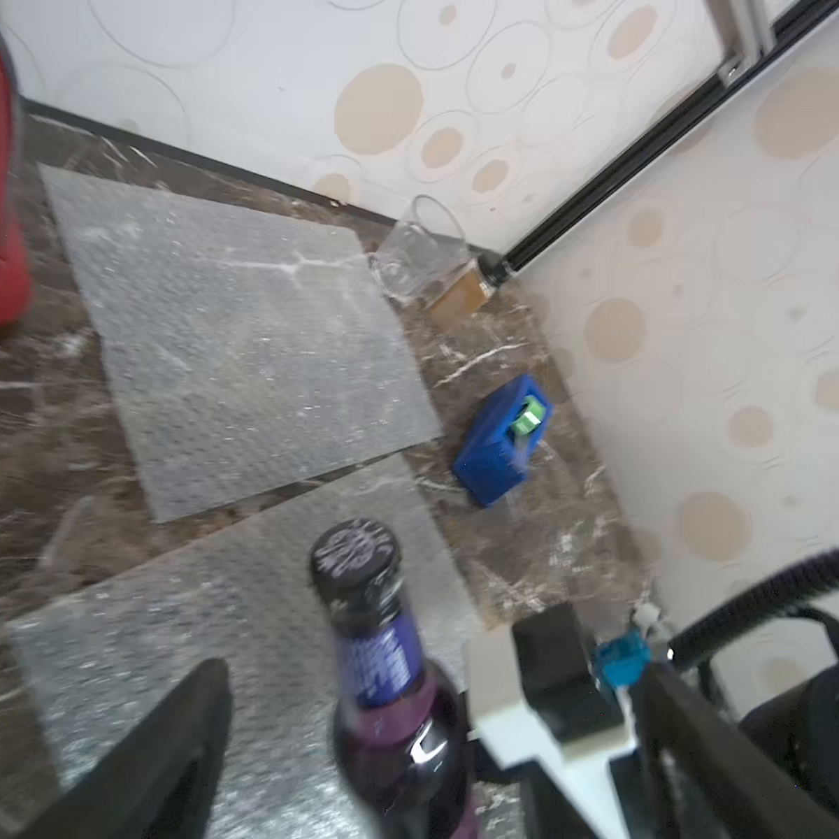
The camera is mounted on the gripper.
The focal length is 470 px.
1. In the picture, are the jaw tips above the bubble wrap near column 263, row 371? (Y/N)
N
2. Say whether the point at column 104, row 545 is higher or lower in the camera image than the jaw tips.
higher
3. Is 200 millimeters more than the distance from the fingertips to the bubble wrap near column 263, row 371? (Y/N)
N
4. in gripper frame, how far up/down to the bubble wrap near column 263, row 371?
down 56 millimeters
